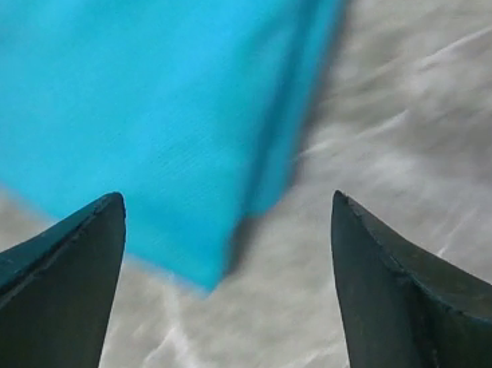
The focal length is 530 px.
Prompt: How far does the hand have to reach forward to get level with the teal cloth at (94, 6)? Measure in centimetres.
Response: That'd be 7.3 cm.

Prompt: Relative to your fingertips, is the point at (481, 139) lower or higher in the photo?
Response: The point at (481, 139) is higher in the photo.

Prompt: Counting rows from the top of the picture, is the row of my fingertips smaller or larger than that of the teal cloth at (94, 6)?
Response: The row number is larger for the fingertips.

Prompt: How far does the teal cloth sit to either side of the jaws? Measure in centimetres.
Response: It comes to 4.8 cm left.

